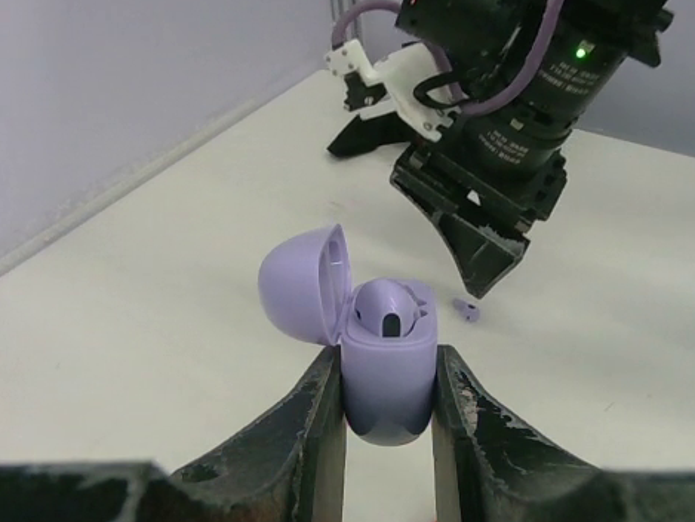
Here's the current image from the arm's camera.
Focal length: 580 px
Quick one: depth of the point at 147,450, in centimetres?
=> 43.9 cm
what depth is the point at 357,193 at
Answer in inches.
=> 25.8 in
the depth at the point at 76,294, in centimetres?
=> 57.7 cm
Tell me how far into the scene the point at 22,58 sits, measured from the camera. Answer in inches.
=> 22.5 in
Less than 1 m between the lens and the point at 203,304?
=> Yes
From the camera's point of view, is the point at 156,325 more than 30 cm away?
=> Yes
